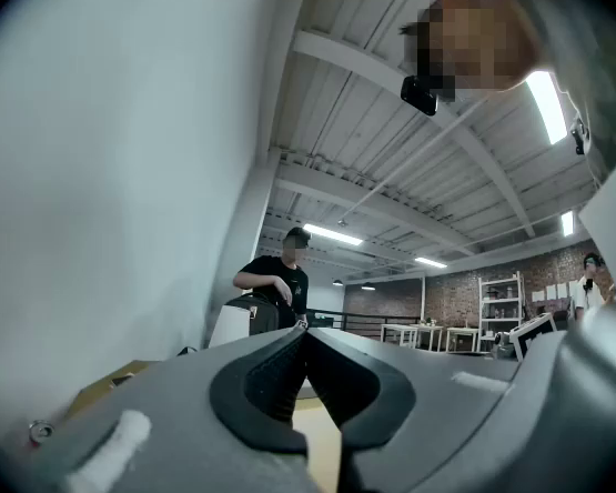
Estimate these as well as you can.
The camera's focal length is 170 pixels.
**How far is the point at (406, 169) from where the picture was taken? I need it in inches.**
About 77 inches.

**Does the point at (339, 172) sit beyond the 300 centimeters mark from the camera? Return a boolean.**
False

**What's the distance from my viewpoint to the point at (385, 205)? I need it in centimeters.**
About 251 centimeters.

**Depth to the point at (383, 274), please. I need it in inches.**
About 193 inches.

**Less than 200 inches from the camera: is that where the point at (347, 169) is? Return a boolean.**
True

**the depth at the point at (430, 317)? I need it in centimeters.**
About 418 centimeters.

